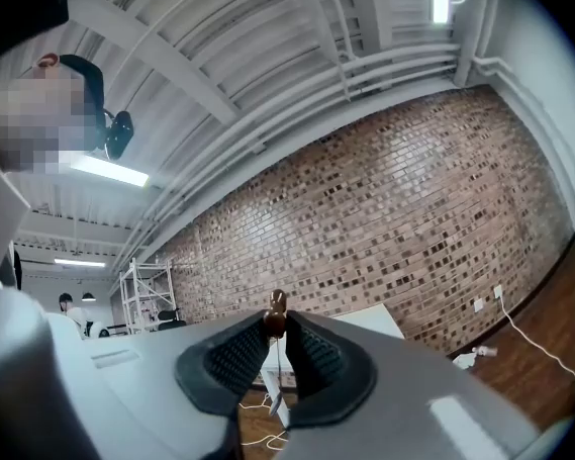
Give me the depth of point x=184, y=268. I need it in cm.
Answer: I'd say 195.3cm.
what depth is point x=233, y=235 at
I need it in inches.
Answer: The depth is 65.5in.
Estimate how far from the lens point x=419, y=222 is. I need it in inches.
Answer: Around 39.0in.
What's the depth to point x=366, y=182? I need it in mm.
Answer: It's about 1212mm away.
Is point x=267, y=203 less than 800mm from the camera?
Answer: Nope.
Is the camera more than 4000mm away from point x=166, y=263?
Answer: Nope.
